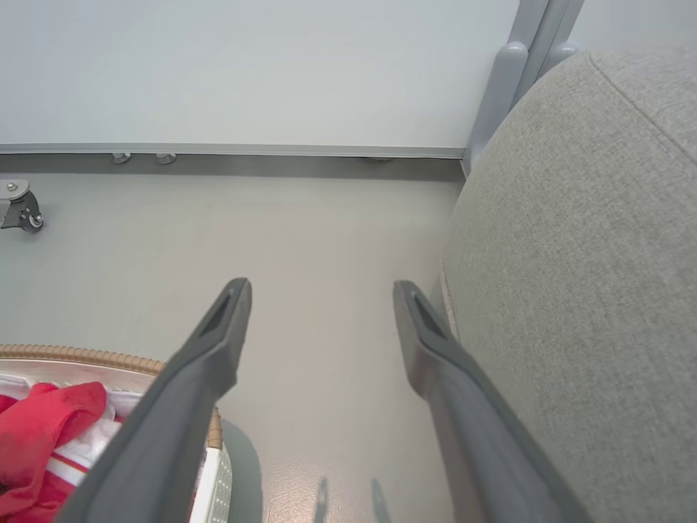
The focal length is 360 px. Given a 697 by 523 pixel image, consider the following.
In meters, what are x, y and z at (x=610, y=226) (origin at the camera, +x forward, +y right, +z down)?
(0.178, 0.122, -0.017)

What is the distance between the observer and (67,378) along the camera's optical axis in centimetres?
28.1

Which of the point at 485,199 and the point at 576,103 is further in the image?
the point at 485,199

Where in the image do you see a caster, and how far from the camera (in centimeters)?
[22, 211], 49.6 centimeters

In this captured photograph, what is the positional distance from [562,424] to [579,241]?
0.294 ft

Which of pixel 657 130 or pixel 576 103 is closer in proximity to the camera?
pixel 657 130

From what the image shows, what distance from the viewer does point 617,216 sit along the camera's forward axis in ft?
0.581

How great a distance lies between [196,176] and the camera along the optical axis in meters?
0.638

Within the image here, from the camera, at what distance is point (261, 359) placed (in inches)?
16.74

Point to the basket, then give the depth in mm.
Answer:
(25,353), 262 mm

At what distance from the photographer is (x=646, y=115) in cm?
18.7

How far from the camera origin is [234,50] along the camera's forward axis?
1.518 ft

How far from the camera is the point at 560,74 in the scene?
25.2 centimetres

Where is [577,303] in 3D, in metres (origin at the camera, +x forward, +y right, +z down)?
(0.183, 0.110, 0.020)

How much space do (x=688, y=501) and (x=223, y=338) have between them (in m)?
0.161

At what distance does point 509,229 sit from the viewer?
0.247m

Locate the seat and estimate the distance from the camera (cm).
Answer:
(628, 255), 16.7 cm

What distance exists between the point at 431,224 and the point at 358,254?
0.136 meters

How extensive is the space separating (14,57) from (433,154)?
65.0cm
